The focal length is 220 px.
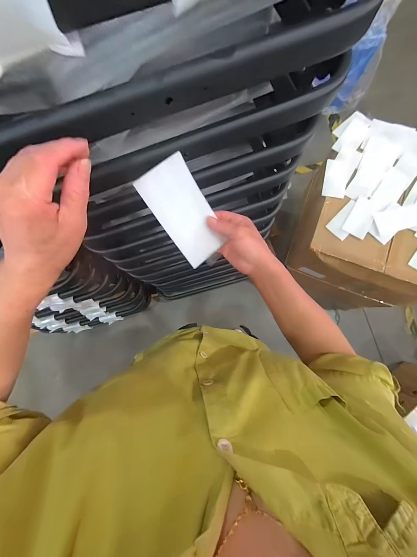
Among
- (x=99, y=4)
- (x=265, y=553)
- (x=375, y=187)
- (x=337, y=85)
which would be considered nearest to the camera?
(x=265, y=553)

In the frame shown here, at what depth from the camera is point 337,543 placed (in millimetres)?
121

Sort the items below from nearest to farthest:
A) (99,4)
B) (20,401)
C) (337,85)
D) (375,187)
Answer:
(99,4) < (337,85) < (375,187) < (20,401)

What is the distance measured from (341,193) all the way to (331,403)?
33.13 inches

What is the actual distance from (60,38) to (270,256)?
29.2cm

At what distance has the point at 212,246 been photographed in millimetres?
344

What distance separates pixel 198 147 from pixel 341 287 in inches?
41.05

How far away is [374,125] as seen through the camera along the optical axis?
0.885 metres

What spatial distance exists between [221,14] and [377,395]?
540 mm

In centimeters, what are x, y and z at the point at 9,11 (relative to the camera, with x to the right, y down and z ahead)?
(-12.8, -17.2, 14.2)

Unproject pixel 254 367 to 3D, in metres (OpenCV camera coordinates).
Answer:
(0.053, 0.102, 0.252)

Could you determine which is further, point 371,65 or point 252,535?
point 371,65

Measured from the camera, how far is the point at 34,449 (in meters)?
0.184

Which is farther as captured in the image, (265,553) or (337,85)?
(337,85)

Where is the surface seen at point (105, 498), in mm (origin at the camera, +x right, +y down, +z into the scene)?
(-69, 146, 146)

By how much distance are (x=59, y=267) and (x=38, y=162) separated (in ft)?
0.288

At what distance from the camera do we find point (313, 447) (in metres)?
0.177

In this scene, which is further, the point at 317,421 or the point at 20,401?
the point at 20,401

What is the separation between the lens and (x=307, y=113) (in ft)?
1.065

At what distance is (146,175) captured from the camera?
28.5cm

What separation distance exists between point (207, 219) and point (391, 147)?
0.982 meters

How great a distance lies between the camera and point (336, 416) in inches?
8.12

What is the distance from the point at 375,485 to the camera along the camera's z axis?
0.157m
